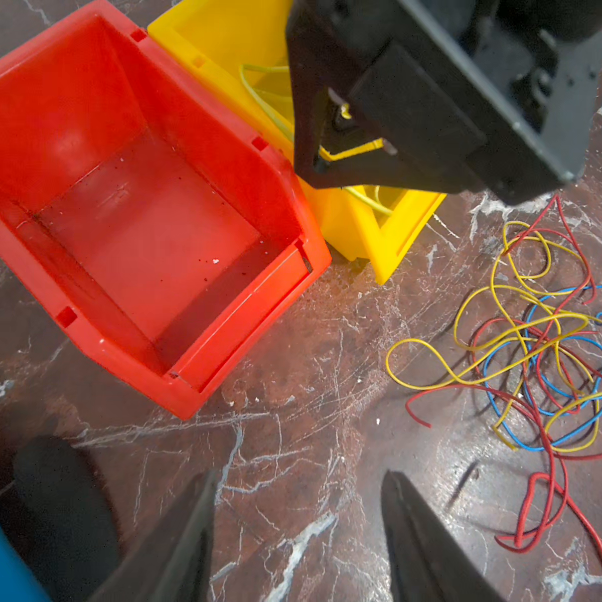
> What's the left-right, up-down, front-back correction to get the jaws on the yellow bin seen at [216, 36]? No need to be exact. Reply in plain English.
For the jaws to reach the yellow bin seen at [216, 36], they need to travel 5 cm left, 13 cm up and 19 cm forward.
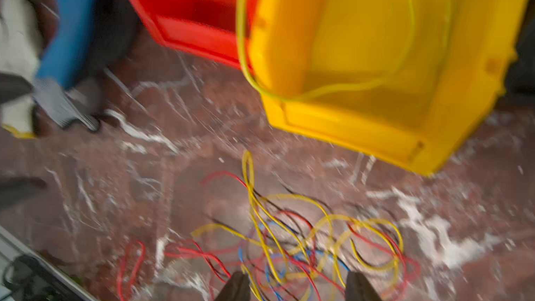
> What's the left-right, up-down, front-back correction to get the jaws on the white glove? No need to be exact. Reply in plain English.
For the jaws to reach the white glove, they need to travel 35 cm left, 7 cm up and 25 cm forward.
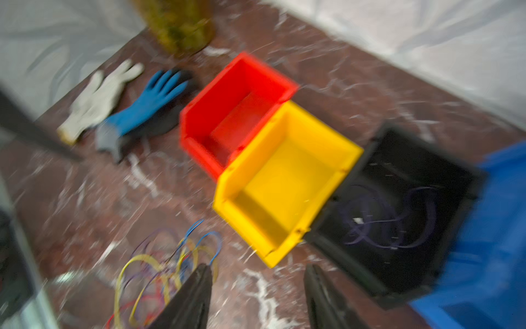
> What's the left-right, up-down, front-back correction to get the jaws on the blue bin seen at [472, 289]? No need to be exact. Reply in plain English.
For the jaws to reach the blue bin seen at [472, 289], they need to travel 18 cm right, 7 cm down and 4 cm forward.
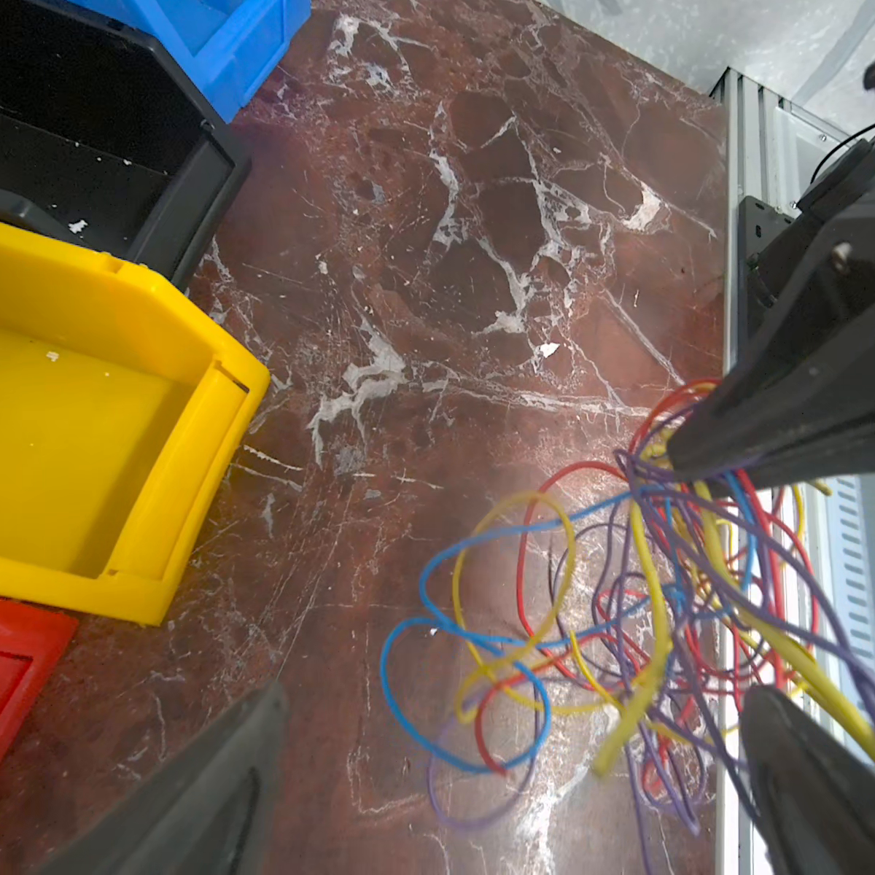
> What's the left-right, up-down, front-back correction to get the jaws on the blue bin seen at [227, 38]? No need to be exact. Reply in plain English.
For the jaws to reach the blue bin seen at [227, 38], they need to travel 17 cm left, 15 cm up and 30 cm forward.
